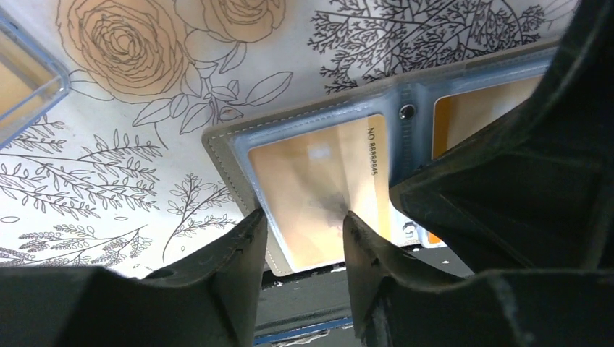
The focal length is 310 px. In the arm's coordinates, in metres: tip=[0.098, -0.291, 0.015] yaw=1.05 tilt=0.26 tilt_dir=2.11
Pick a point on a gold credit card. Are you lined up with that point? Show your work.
Gold credit card: pixel (321, 169)
Spot straight below the gripper: (303, 215)
Error right in the image ~ 0.007 m
Error up in the image ~ 0.026 m
Image right, in the arm's axes = (cos(yaw), sin(yaw)) = (cos(1.05), sin(1.05)) = (0.498, 0.867)
Image up, in the arm's axes = (-sin(yaw), cos(yaw)) = (-0.867, 0.498)
Move = error right * image right + error up * image up = 0.007 * (0.498, 0.867) + 0.026 * (-0.867, 0.498) = (-0.019, 0.019) m
Target = tip + move = (0.098, -0.291) + (-0.019, 0.019) = (0.079, -0.272) m
Length of the move = sqrt((-0.019)**2 + 0.019**2) = 0.027 m
Lined up (within 0.02 m)? 0.027 >= 0.02, so no
